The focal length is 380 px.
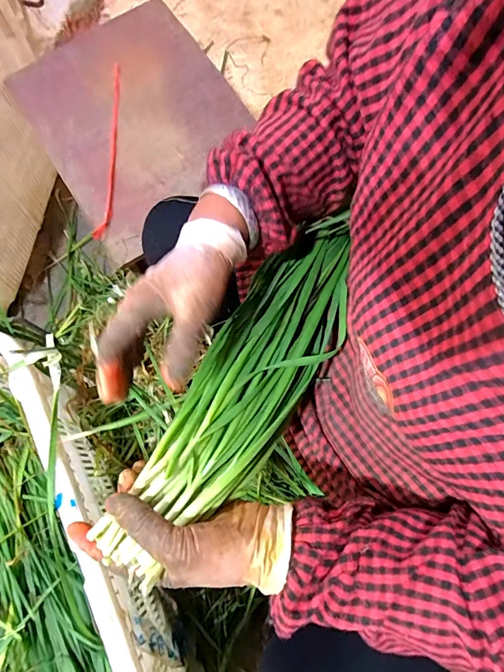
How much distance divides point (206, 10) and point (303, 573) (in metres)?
1.645

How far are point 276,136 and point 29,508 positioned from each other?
62.2 cm

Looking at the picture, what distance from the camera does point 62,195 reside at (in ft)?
3.510

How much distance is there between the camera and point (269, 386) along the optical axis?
1.110ft

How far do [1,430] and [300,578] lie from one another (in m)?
0.586

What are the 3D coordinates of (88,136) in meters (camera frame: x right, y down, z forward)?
(-0.290, -0.351, 0.707)

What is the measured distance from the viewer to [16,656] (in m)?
0.501

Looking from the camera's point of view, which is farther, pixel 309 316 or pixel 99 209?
pixel 99 209

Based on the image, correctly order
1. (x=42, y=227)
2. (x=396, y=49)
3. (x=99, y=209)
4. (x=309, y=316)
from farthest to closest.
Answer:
(x=42, y=227), (x=99, y=209), (x=309, y=316), (x=396, y=49)

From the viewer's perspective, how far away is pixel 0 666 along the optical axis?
492mm

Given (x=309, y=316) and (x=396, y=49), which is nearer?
(x=396, y=49)

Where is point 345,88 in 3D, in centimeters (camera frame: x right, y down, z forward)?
(7.5, -19.6, 32.4)

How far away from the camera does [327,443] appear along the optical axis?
1.288 feet

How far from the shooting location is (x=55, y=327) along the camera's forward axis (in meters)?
0.911

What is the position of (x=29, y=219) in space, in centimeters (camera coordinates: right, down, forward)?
(-56.2, -28.8, 98.7)

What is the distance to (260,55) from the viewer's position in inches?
48.05

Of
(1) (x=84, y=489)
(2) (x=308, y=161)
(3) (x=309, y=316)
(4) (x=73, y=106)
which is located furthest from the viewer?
(4) (x=73, y=106)

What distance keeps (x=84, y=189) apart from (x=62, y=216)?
47.3cm

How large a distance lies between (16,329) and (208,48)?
3.838 feet

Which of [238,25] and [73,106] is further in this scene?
[238,25]

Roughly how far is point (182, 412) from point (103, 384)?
6.8 centimetres

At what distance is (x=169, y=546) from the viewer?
0.250m

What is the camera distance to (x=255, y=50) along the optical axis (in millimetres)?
1227
